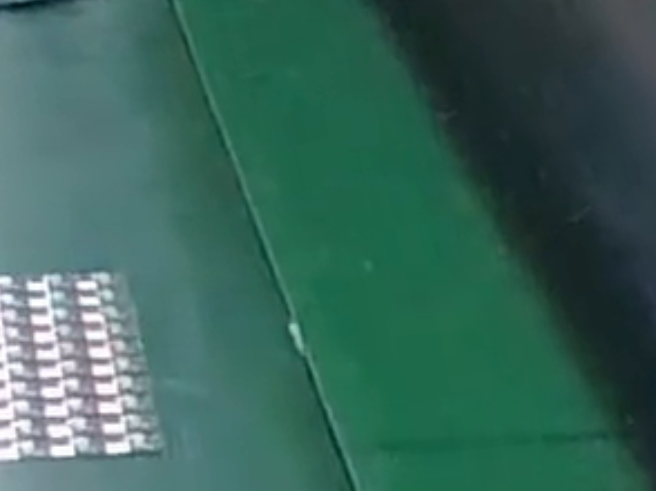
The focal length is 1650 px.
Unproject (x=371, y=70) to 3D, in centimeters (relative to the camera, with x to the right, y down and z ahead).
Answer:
(2.2, -9.0, 85.3)

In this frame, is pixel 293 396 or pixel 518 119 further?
pixel 518 119

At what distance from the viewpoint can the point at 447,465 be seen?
0.628 meters

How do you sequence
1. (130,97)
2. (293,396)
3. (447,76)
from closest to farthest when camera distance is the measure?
(293,396) → (130,97) → (447,76)

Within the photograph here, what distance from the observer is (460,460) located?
0.631 m

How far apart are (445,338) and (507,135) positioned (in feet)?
0.666

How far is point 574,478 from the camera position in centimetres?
63.3

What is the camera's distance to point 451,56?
92.0cm

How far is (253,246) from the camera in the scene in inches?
28.48

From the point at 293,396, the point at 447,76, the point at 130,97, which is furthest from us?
the point at 447,76

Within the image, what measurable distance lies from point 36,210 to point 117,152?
0.067 m

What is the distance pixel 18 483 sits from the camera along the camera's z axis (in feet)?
1.884

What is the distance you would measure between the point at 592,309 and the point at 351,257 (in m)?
0.104

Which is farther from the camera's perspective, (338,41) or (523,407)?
(338,41)

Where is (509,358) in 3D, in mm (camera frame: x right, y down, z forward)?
(73, 45, 685)

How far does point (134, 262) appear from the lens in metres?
0.704

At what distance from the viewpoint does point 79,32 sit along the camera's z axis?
844 millimetres

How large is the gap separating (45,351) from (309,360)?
0.107m

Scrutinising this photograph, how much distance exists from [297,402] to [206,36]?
0.283 meters

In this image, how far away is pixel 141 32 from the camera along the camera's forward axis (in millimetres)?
854

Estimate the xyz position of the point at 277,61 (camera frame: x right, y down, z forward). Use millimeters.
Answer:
(-26, -95, 848)

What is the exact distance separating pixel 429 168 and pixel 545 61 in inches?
6.49

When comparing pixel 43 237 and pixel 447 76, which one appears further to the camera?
pixel 447 76
